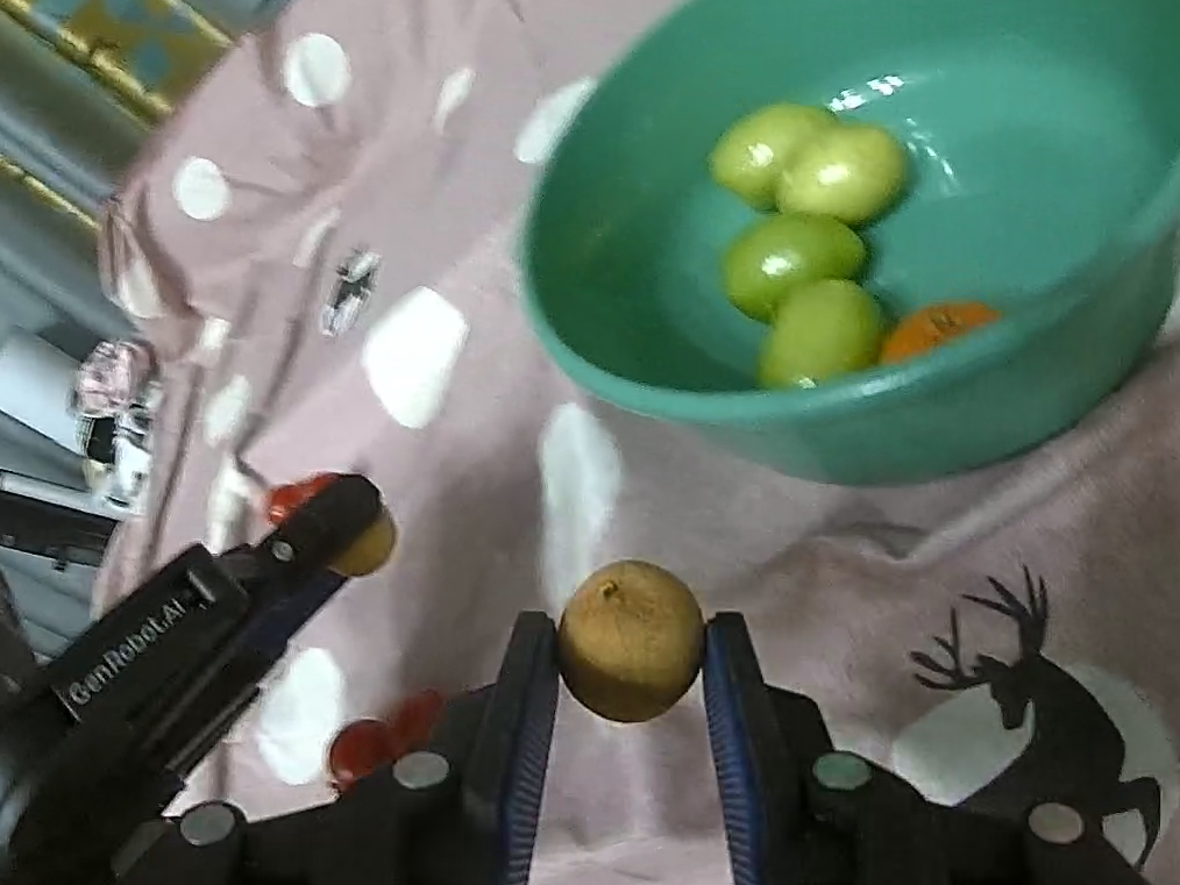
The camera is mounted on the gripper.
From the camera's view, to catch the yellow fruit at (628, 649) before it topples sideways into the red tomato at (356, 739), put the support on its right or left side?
left
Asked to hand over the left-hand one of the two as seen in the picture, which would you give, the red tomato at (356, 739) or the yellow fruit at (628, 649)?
the red tomato
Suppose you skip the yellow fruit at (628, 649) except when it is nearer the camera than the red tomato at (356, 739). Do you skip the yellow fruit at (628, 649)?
no
